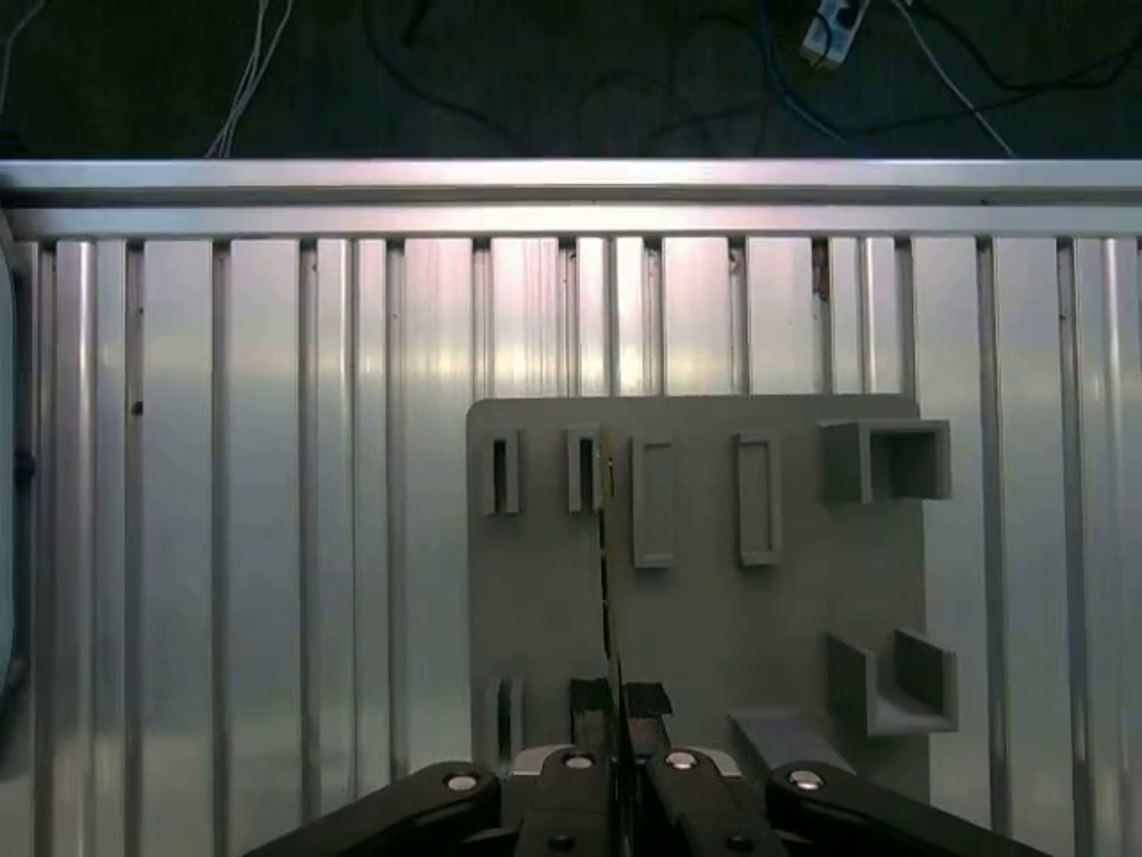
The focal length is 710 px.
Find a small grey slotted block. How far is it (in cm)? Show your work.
Pixel: (921, 704)
Edges: (829, 686), (955, 679)
Size in pixels = sqrt((955 - 829)^2 + (686 - 679)^2) = 126 px
Actual size: about 5.0 cm
Distance = focal length * actual size / size in pixels = 710 * 5.0 / 126 = 28.2 cm
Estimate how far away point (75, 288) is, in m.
0.322
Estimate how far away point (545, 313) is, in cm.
32.8
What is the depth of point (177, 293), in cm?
32.3
